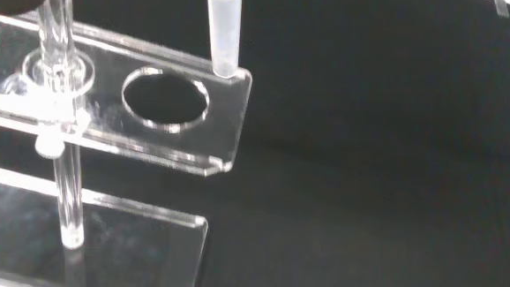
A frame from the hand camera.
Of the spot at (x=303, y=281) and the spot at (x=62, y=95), the spot at (x=303, y=281) is lower.
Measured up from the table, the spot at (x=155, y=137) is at 18 centimetres.
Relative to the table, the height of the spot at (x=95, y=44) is 19 centimetres.
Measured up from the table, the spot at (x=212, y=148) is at 18 centimetres.
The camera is 39 centimetres above the table.
